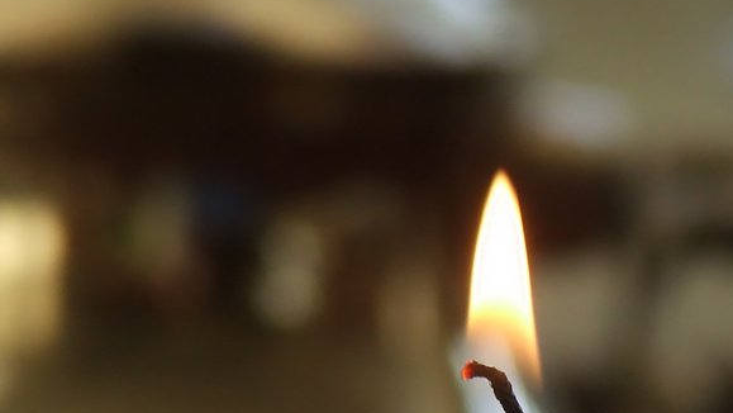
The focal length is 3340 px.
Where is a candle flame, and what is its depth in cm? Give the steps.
Pixel: (503, 280)
Edges: (495, 176), (526, 375)
Size in the image = √((526 - 495)² + (375 - 176)²) = 201 px
True size ≈ 1.7 cm
Depth = focal length · true size / size in the image = 3340 · 1.7 / 201 = 28.2 cm
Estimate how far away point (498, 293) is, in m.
0.275
